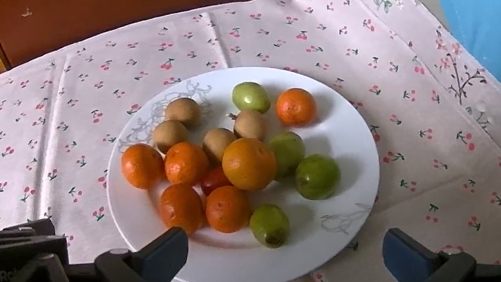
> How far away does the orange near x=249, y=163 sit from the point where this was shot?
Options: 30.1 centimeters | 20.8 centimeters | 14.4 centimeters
20.8 centimeters
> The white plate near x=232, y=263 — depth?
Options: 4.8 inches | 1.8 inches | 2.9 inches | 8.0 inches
8.0 inches
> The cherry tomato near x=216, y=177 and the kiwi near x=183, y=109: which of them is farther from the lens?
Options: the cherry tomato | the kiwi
the kiwi
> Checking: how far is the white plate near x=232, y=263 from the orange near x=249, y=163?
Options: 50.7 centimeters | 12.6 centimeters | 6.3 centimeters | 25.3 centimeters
6.3 centimeters
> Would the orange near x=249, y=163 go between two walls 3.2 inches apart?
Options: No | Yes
Yes
